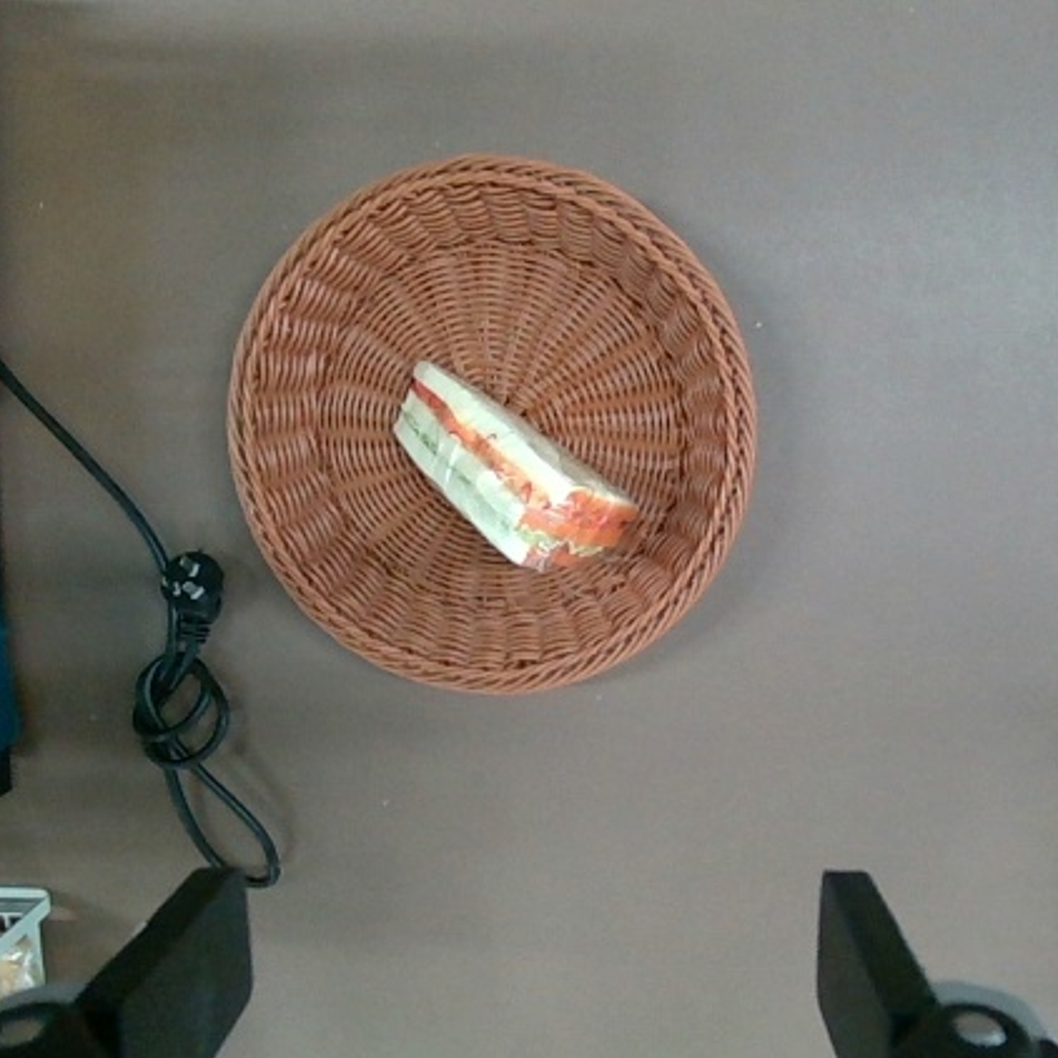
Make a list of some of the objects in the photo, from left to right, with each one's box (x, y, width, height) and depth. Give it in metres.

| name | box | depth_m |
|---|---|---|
| brown wicker basket | [228, 155, 527, 537] | 0.559 |
| wrapped sandwich | [394, 361, 243, 208] | 0.476 |

